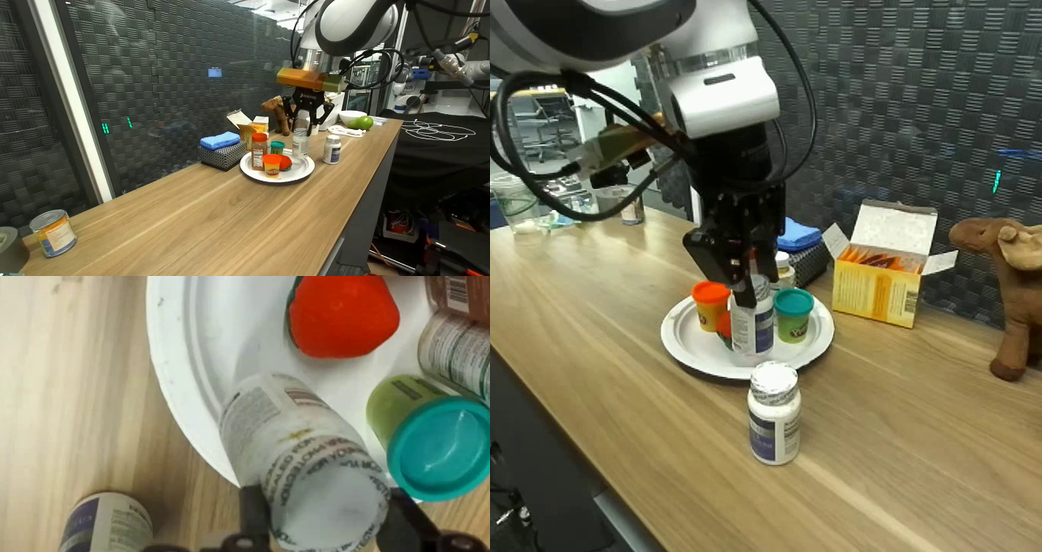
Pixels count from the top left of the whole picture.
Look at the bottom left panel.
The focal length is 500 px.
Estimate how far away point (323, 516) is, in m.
0.155
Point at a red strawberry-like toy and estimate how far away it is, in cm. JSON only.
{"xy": [343, 308], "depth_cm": 20.0}
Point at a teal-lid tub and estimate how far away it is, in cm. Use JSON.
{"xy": [442, 444], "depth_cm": 22.9}
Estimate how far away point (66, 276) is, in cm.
22.3
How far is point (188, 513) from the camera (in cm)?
28.3
